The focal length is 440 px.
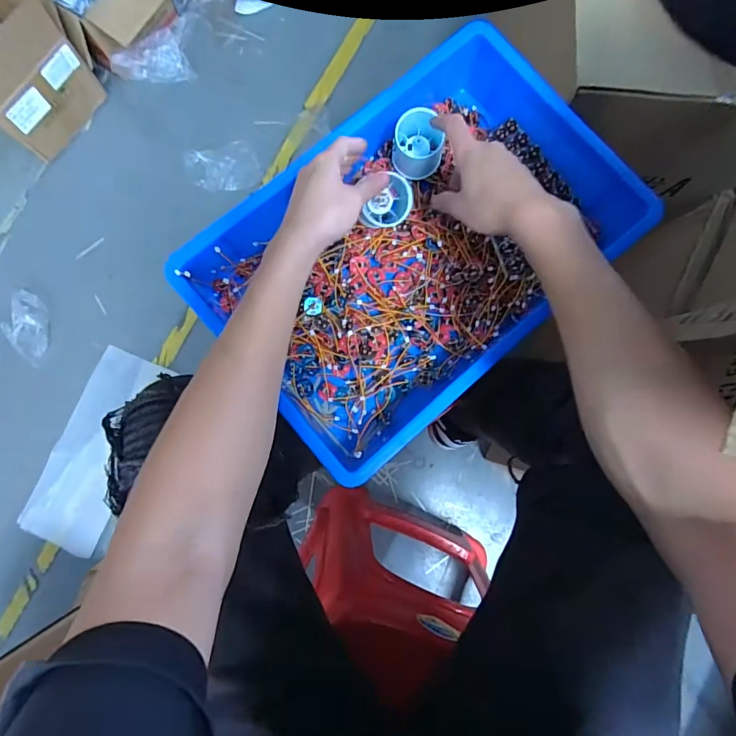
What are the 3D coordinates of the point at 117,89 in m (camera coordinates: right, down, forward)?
(-0.586, -0.651, 1.021)

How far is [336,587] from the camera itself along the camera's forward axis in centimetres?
56.2

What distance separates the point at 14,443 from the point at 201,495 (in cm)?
105.4

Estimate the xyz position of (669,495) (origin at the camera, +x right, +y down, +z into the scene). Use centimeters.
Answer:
(16.9, 7.2, 24.5)

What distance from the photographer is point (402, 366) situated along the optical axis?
1.608ft

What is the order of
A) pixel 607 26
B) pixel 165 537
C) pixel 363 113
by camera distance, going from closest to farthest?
1. pixel 165 537
2. pixel 363 113
3. pixel 607 26

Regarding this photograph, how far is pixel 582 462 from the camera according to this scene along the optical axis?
0.325m

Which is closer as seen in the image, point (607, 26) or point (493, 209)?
point (493, 209)

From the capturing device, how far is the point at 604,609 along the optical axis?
0.299 metres

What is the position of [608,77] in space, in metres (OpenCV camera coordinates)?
(0.310, -0.375, 0.563)

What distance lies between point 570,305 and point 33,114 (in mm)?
1121

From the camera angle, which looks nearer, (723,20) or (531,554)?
(531,554)

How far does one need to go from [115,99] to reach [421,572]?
4.168 ft

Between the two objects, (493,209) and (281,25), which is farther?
(281,25)

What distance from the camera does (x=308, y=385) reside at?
0.490m

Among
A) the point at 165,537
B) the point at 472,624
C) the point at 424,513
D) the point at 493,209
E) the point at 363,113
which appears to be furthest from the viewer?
the point at 424,513

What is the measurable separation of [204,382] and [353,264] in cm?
26.1

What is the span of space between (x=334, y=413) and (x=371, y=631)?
22.2 centimetres

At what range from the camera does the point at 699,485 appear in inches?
9.20

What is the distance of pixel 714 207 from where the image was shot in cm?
53.6

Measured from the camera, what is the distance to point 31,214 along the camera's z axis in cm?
97.9

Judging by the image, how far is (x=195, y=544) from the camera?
0.790 ft

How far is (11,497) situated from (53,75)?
36.30 inches
